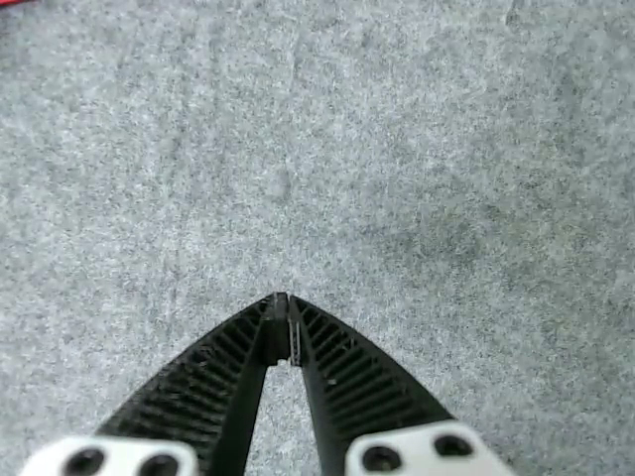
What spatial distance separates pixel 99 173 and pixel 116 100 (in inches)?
1.23

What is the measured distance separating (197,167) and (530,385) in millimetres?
167

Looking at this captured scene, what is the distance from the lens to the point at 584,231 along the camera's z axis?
7.32 inches

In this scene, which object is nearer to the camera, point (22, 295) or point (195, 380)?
point (195, 380)

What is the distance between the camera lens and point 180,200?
192 mm

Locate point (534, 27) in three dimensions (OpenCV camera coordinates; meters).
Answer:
(0.093, -0.083, 0.183)

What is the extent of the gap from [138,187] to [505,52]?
0.531 feet

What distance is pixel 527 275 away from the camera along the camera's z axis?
188 mm

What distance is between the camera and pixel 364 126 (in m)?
0.187

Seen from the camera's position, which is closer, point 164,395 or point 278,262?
point 164,395

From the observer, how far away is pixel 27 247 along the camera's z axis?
0.195m

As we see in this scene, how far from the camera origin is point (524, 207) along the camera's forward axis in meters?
0.186

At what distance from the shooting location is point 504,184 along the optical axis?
0.186 m

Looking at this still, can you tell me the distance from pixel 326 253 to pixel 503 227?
74mm

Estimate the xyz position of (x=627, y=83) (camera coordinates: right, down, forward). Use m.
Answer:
(0.131, -0.061, 0.182)

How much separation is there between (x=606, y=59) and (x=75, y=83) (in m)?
0.219

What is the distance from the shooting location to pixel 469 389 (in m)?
0.191

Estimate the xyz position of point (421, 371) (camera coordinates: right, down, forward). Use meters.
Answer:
(0.049, 0.059, 0.192)

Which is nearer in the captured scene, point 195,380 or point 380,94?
point 195,380

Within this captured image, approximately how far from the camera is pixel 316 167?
7.44 inches

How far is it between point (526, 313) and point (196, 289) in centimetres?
13.9
